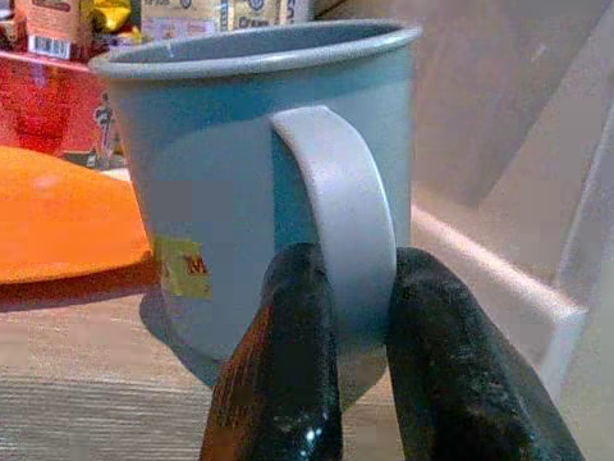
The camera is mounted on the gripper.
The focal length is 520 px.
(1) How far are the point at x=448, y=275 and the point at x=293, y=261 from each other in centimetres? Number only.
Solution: 2.6
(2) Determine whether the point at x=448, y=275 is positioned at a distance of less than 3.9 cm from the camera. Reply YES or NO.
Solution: NO
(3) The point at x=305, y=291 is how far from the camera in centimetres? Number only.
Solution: 7.7
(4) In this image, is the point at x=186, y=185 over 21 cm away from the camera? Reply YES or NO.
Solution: NO
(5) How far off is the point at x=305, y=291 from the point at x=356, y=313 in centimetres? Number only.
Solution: 1.2
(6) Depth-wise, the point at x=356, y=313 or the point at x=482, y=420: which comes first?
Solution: point at x=482, y=420
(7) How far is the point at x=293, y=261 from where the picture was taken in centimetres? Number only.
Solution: 8.9
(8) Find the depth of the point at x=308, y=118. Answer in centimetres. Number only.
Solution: 9.4
